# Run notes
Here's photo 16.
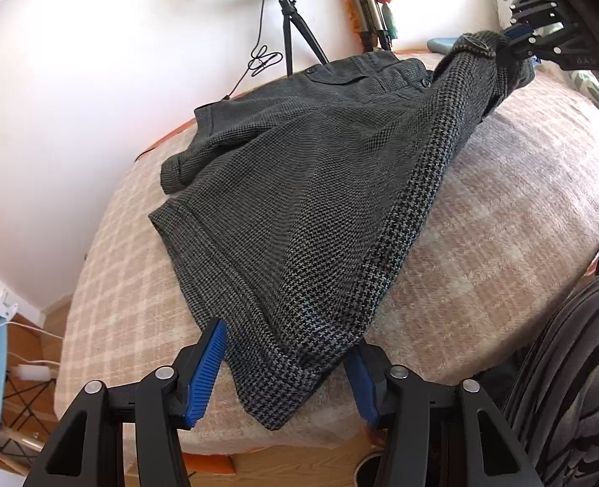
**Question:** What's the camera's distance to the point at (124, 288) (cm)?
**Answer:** Approx. 21.9 cm

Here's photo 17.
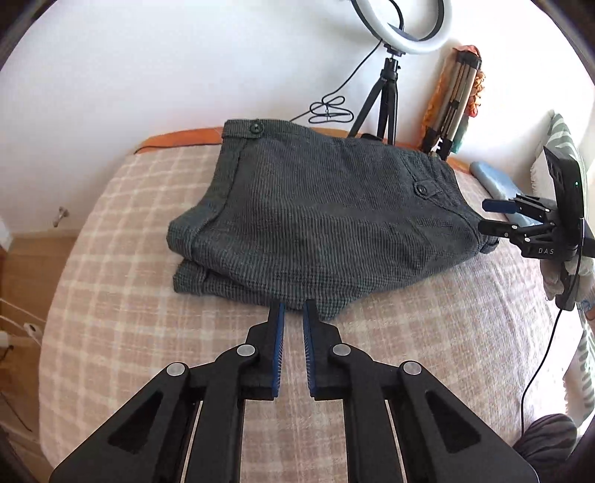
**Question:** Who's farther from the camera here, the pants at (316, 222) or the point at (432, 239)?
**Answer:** The point at (432, 239)

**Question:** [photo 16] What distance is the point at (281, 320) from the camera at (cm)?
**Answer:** Approx. 11.2 cm

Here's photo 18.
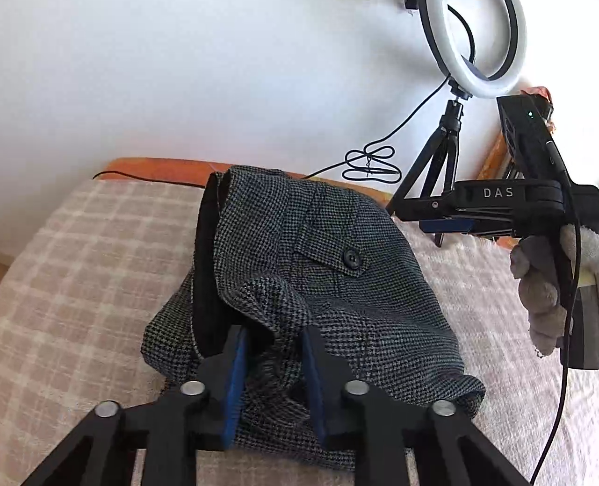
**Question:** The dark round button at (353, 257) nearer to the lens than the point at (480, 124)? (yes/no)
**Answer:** Yes

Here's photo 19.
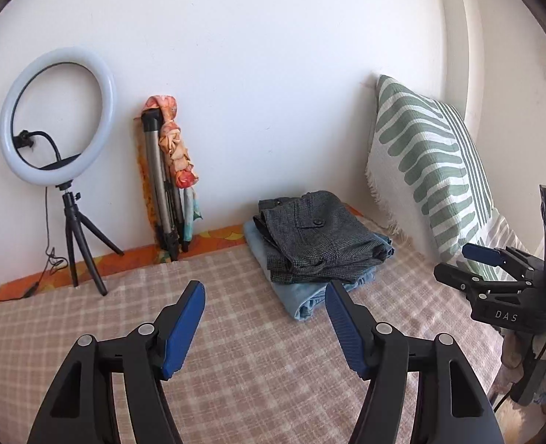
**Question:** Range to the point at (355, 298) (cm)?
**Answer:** Approx. 37.7 cm

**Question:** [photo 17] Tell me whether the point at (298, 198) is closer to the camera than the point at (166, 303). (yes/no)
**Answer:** No

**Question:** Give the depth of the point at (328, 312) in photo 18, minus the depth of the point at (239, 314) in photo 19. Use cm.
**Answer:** -20.0 cm

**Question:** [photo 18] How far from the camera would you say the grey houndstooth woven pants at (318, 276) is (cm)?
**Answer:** Approx. 20.3 cm

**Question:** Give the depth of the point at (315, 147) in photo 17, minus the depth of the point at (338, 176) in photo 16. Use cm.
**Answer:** 13.9 cm

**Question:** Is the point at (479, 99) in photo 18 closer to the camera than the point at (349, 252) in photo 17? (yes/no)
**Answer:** No

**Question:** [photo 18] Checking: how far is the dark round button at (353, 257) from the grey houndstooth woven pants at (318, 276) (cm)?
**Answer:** Approx. 4.0 cm

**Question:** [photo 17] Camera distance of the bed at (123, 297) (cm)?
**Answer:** Approx. 18.4 cm

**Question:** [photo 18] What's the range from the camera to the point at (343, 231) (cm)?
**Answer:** Approx. 23.5 cm

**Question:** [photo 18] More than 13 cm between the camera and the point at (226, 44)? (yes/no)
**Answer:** Yes

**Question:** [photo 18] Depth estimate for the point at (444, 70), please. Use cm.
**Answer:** Approx. 29.1 cm

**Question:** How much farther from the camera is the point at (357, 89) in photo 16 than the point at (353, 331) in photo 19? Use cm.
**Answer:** 20.1 cm

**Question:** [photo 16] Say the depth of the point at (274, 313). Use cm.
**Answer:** Approx. 11.7 cm

